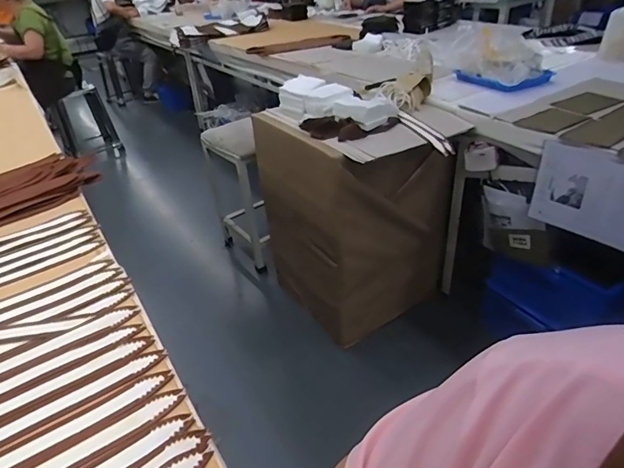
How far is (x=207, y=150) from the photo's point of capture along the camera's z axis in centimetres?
180.6

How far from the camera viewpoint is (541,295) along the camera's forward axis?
125.7 centimetres

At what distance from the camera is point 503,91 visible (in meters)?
1.312

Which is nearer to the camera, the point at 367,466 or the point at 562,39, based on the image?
the point at 367,466

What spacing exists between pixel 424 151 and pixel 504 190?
31.0 cm

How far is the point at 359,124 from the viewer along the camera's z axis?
3.961 ft

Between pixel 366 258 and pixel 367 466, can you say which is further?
pixel 366 258

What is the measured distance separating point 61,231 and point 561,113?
4.292ft

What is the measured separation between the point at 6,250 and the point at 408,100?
1.089 metres

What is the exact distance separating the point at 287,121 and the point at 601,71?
1.061m

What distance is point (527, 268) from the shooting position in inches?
48.08

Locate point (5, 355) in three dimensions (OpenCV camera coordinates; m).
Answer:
(-0.416, 0.164, 0.580)

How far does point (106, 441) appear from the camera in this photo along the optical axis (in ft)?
1.521

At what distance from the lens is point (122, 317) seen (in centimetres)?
62.1

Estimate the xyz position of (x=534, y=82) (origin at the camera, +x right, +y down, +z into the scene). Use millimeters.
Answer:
(689, -471, 1326)

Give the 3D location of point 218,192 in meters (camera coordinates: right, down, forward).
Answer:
(-0.434, -0.191, 1.979)

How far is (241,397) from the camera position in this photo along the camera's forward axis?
5.259 ft

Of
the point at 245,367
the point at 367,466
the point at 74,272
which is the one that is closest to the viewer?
the point at 367,466

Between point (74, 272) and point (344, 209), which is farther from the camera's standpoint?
point (344, 209)

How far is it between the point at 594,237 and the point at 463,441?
1.012 meters

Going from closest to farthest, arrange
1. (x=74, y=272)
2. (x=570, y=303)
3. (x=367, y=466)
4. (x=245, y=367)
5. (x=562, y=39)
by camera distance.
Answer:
(x=367, y=466) < (x=74, y=272) < (x=570, y=303) < (x=245, y=367) < (x=562, y=39)

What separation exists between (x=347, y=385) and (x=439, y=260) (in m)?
0.609

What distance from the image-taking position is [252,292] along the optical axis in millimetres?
1821
